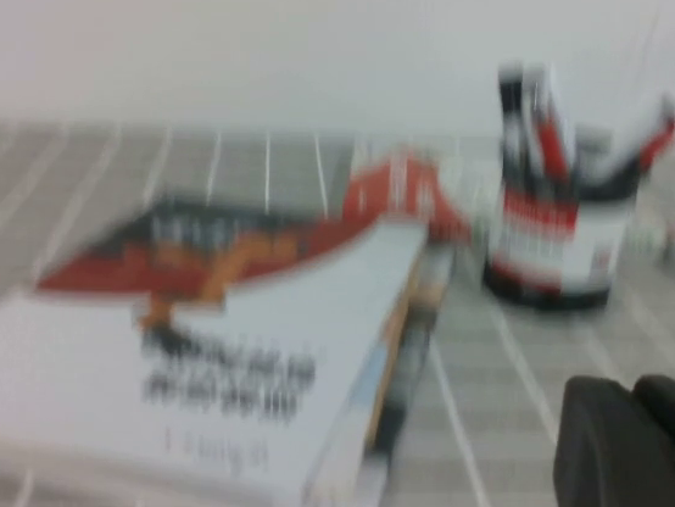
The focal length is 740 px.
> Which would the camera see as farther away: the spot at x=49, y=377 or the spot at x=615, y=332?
spot at x=615, y=332
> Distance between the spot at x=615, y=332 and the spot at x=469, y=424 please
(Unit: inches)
5.5
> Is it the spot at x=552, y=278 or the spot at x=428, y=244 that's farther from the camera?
spot at x=428, y=244
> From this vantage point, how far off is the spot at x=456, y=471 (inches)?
13.0
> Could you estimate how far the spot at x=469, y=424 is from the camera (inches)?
14.2
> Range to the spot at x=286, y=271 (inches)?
18.3
